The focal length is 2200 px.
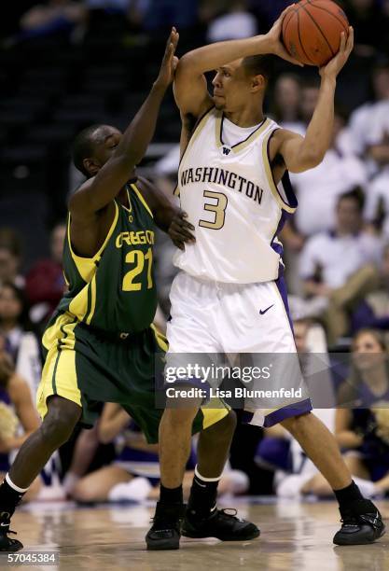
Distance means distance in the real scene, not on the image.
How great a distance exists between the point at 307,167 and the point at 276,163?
0.48 m

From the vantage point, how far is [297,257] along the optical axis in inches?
746

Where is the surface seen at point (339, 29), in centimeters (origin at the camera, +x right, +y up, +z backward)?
(62, 110, -944)

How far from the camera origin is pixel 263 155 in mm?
9961

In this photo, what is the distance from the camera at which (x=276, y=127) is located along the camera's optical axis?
10.1 meters

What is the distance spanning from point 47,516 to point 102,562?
382cm

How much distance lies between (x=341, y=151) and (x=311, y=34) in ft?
32.7

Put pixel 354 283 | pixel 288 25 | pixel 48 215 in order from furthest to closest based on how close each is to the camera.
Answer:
pixel 48 215 → pixel 354 283 → pixel 288 25

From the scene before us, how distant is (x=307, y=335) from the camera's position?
15.3m

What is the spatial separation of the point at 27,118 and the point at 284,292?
45.4 feet

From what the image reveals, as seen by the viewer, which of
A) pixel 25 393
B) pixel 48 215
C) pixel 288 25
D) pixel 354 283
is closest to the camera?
pixel 288 25

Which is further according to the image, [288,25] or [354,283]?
[354,283]

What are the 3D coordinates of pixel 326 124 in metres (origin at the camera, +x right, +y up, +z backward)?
(0.56, 0.69, -9.40)

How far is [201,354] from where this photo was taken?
9781mm

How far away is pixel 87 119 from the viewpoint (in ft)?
75.5

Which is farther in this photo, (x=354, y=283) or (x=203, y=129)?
(x=354, y=283)

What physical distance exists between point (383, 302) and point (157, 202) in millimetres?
6189

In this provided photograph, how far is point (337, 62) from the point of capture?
949 centimetres

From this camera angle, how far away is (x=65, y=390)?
32.1 feet

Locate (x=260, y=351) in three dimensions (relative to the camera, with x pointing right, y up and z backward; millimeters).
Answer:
(297, -295, -9891)

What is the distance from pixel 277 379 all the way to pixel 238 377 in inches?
10.2

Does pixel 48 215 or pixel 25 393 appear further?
pixel 48 215

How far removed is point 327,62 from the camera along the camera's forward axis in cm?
956
